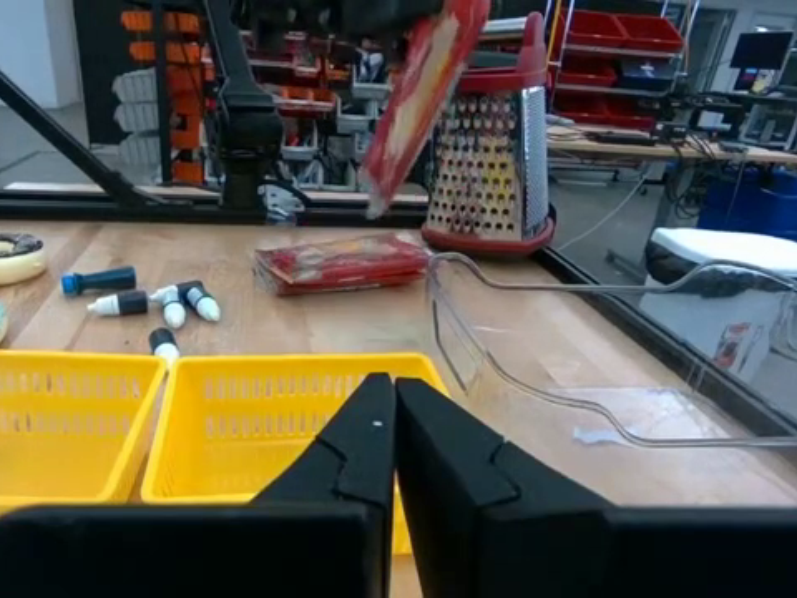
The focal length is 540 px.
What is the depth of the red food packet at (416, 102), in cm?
42.6
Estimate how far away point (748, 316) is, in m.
1.539
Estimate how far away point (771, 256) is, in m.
1.488
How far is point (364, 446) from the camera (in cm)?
7.3
